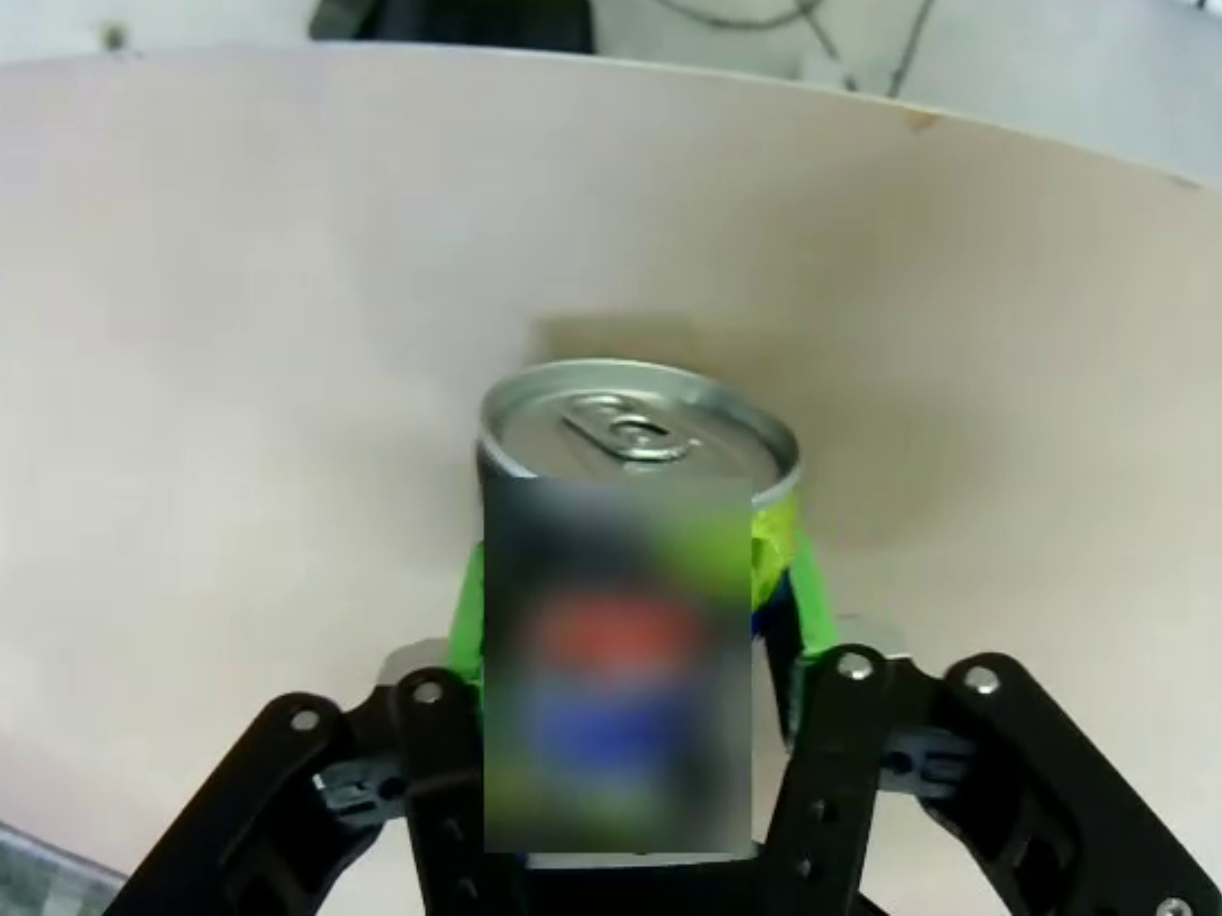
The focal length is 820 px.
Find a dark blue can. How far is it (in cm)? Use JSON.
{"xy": [620, 514], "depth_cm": 10.7}
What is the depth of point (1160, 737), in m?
0.178
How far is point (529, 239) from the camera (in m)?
0.138
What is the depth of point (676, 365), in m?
0.148
